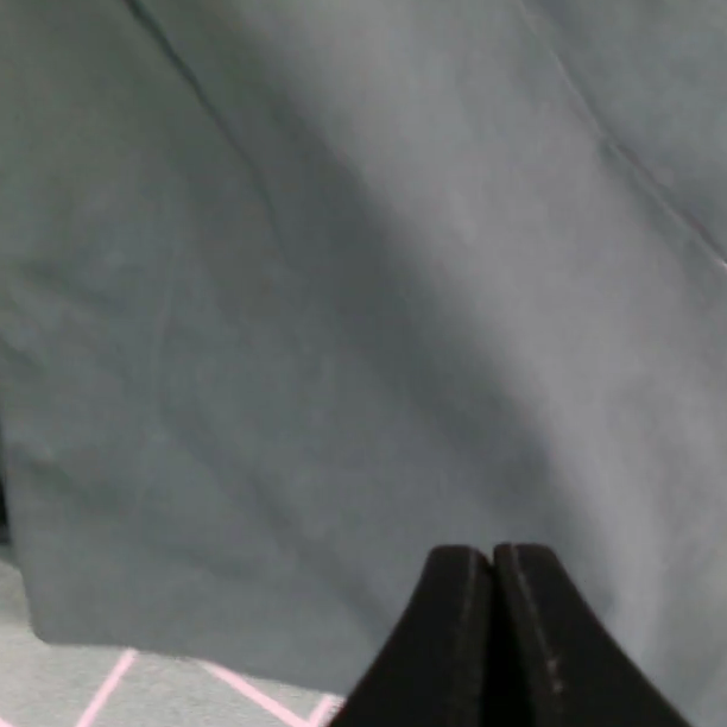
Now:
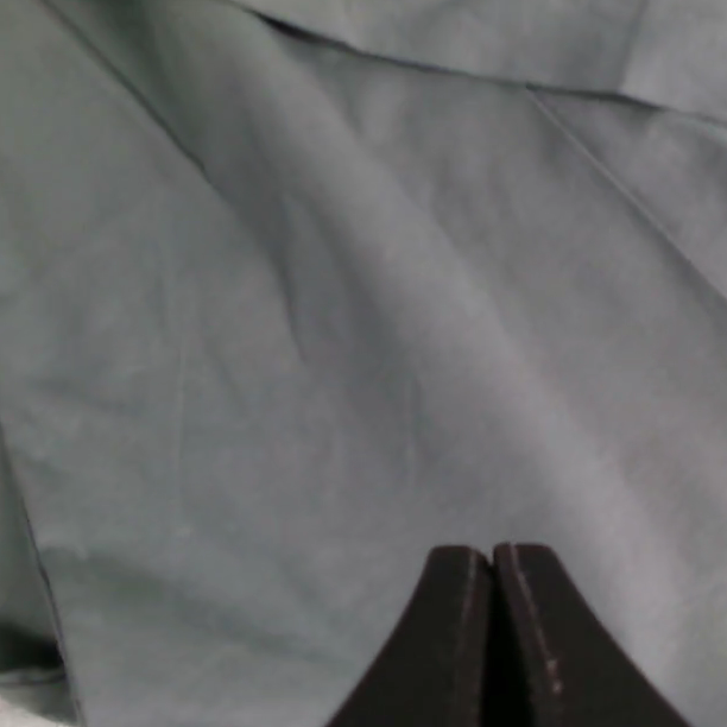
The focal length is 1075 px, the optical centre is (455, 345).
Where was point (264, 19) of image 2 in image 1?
out of view
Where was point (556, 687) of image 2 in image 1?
on the gripper
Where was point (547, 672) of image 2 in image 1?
on the gripper
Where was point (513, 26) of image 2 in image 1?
out of view
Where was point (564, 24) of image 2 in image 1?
out of view
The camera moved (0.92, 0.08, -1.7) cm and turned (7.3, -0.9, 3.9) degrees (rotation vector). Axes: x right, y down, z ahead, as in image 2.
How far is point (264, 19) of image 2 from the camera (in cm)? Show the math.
Same point in image 1: out of view, so can't triangulate
Depth by eye ≈ 30.5 cm
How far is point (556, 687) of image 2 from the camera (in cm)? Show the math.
Same point in image 1: it moves with the camera, so can't triangulate
Depth by eye ≈ 8.5 cm
